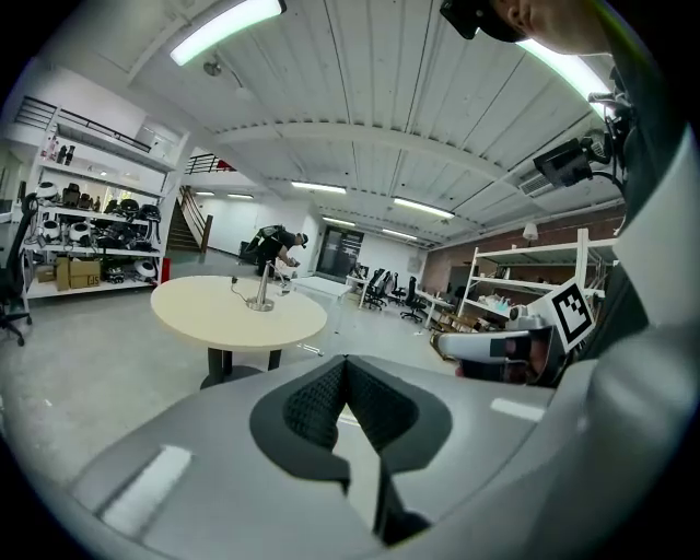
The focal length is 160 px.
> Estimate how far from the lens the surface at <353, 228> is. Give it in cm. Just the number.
521.9
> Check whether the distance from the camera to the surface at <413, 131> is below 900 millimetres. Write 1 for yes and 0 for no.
0
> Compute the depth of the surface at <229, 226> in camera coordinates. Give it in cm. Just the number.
493.0
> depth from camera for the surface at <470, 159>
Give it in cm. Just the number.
155.7
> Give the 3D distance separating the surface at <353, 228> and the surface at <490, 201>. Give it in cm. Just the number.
377.8
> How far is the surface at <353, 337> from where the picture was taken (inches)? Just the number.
100.2
